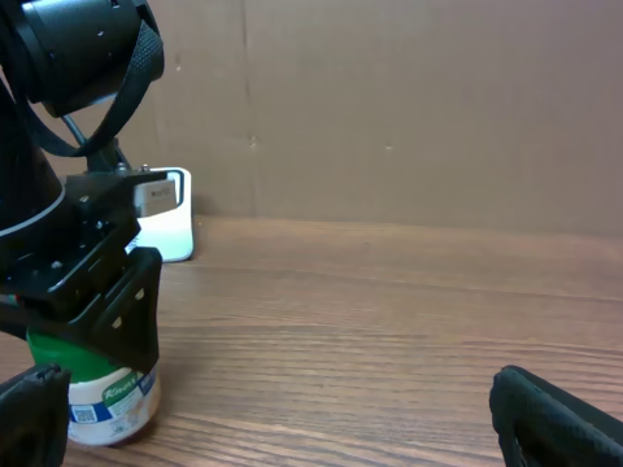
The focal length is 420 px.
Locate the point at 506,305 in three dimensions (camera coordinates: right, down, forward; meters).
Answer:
(0.201, 0.074, 0.443)

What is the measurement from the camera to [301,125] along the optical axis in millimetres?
589

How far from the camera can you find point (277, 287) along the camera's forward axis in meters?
0.475

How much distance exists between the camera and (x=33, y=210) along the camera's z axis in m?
0.191

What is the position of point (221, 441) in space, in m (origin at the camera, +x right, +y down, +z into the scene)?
(-0.064, 0.147, 0.293)

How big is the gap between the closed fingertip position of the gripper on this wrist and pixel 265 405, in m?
0.250

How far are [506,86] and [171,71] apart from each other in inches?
17.53

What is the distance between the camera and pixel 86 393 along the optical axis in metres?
0.234

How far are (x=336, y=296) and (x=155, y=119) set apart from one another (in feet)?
1.271

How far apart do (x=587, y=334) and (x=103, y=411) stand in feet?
1.354

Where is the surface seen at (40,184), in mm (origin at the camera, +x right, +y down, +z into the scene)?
(-129, -23, 193)

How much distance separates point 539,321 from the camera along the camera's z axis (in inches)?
16.56

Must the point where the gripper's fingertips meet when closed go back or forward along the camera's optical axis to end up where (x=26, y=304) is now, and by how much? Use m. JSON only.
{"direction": "forward", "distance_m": 0.098}

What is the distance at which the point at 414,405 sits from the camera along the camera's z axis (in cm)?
32.4

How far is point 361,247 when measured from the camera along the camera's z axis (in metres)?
0.562

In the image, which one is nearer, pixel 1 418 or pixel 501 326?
pixel 1 418

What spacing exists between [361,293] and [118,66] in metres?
0.339

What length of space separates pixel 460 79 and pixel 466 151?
9.3cm

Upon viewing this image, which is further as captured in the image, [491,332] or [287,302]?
[287,302]

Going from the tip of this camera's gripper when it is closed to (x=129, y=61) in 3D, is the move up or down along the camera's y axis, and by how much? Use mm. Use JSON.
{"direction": "up", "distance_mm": 116}

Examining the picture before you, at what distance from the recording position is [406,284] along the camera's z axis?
479 millimetres

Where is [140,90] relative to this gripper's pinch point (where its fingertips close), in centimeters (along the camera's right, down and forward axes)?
(-7.8, -10.4, 10.6)

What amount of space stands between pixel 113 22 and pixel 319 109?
1.354ft

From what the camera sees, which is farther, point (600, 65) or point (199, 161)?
point (199, 161)

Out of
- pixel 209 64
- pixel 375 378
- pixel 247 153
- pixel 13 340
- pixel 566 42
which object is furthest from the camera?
pixel 247 153

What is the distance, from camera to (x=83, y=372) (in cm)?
23.0

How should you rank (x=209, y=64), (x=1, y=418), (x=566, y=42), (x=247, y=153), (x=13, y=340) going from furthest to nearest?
(x=247, y=153) → (x=209, y=64) → (x=566, y=42) → (x=13, y=340) → (x=1, y=418)
